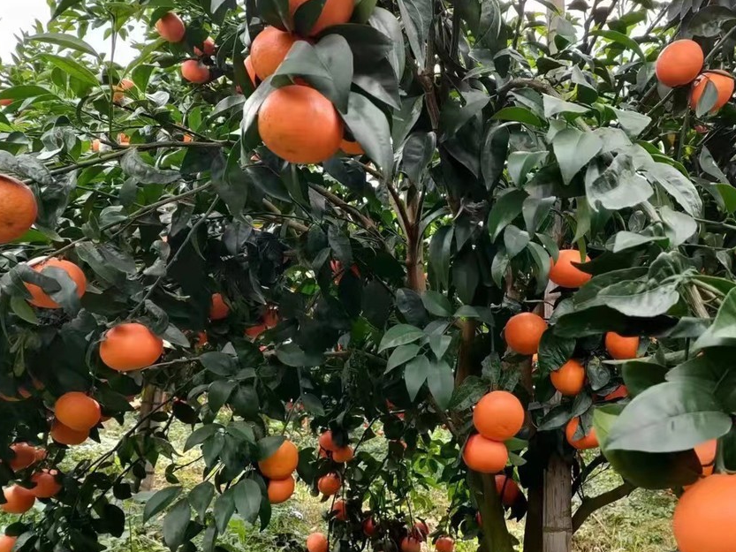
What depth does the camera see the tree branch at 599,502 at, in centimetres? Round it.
138
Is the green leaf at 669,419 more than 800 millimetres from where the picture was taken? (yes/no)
No.
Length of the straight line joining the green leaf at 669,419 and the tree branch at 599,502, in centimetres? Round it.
103
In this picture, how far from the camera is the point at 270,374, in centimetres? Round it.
117
